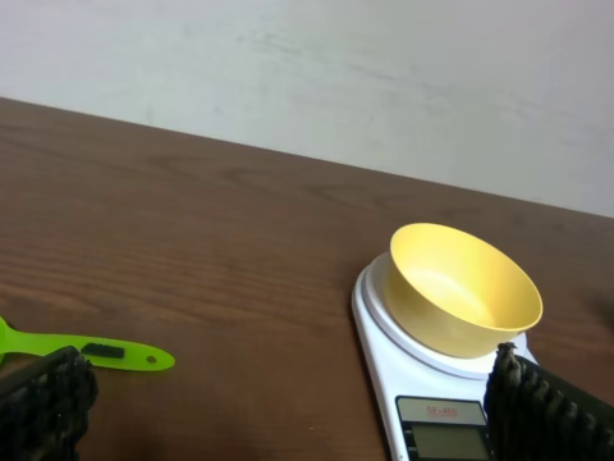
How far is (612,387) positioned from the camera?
1.268ft

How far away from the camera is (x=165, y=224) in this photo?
39.7 centimetres

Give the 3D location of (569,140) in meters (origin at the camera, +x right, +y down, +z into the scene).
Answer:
(0.430, -0.148, 0.689)

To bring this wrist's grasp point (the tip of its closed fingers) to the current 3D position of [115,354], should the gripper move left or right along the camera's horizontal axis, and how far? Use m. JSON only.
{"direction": "left", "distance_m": 0.118}

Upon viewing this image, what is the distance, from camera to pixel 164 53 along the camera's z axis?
1.707ft

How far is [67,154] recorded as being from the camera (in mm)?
449

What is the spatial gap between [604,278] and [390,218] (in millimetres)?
310

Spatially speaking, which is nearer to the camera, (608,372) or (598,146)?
(608,372)

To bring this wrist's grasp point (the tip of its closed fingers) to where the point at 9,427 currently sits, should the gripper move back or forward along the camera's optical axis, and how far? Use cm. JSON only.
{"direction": "back", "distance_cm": 2.6}

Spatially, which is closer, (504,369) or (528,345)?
(504,369)

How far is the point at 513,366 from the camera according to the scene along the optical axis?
93 millimetres

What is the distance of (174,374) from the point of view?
0.879 ft

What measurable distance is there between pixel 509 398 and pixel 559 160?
29.27 inches

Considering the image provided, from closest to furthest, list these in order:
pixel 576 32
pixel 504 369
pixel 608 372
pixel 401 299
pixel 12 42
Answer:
pixel 504 369 → pixel 401 299 → pixel 608 372 → pixel 12 42 → pixel 576 32

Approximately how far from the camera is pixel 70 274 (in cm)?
31.2

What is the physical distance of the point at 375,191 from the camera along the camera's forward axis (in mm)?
599

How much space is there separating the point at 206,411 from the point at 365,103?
47.6 cm

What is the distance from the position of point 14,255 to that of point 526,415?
1.155ft

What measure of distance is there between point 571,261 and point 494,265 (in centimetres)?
31.4

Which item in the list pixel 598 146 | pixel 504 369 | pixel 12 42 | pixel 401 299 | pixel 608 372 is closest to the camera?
pixel 504 369

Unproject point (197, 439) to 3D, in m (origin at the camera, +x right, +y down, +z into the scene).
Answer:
(-0.064, 0.121, 0.238)

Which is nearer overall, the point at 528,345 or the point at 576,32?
the point at 528,345

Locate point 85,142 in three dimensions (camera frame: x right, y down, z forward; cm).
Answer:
(-26.3, -10.4, 48.2)

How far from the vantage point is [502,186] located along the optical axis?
0.720 m

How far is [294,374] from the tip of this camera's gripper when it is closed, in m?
0.213

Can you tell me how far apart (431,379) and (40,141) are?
0.468 meters

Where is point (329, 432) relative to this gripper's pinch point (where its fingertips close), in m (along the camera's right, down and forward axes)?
(0.018, 0.096, 0.171)
